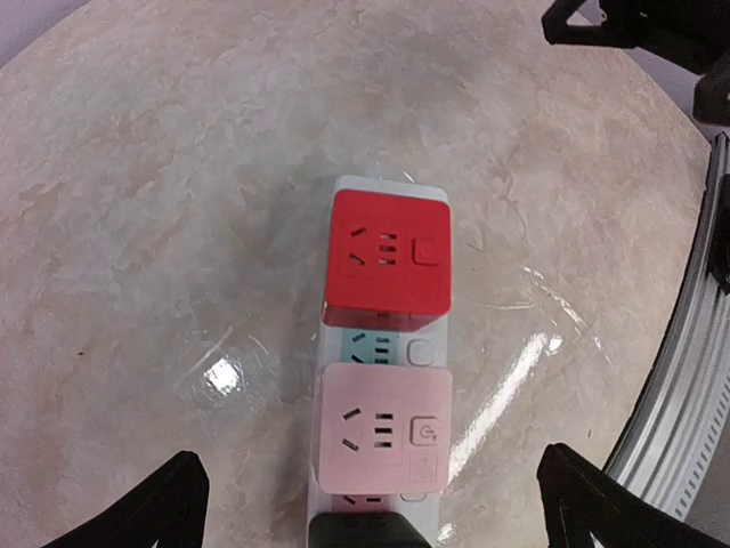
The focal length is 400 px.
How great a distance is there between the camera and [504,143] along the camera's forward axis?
33.6cm

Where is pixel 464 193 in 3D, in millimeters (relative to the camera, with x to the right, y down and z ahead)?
(79, -65, 311)

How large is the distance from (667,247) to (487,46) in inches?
11.41

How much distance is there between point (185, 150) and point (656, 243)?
450 millimetres

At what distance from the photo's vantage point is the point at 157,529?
0.226 feet

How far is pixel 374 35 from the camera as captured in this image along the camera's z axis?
347mm

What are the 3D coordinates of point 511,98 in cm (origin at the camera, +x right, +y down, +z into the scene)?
(14.3, -17.3, 35.5)

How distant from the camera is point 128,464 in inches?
8.42

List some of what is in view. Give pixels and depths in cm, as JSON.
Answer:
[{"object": "pink cube", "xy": [382, 428], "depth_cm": 16.6}, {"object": "red cube", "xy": [388, 266], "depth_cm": 18.5}]

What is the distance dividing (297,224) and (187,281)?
86mm

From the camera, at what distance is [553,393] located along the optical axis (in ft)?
0.914

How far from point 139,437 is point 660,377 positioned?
0.433 metres

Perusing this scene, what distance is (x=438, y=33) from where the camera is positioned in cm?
36.5

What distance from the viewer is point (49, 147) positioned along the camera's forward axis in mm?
260

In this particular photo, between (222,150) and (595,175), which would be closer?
(222,150)

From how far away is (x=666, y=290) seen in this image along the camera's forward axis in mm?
330

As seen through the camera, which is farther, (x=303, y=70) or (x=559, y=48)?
(x=559, y=48)

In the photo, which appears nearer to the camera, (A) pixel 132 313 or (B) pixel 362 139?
(A) pixel 132 313
